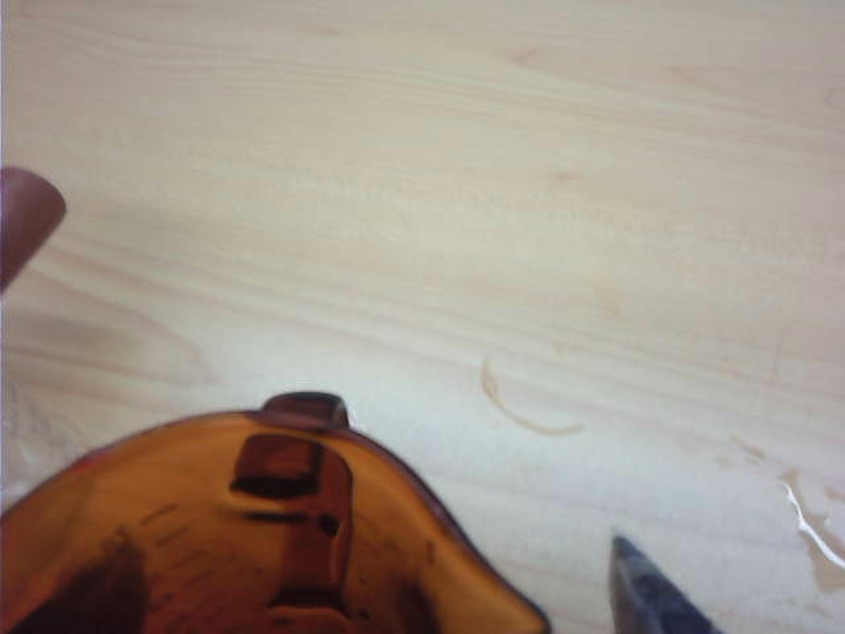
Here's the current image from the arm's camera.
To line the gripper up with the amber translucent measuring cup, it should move 1.4 centimeters to the left and 1.4 centimeters up.
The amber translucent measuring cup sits 8.4 centimeters from the camera.
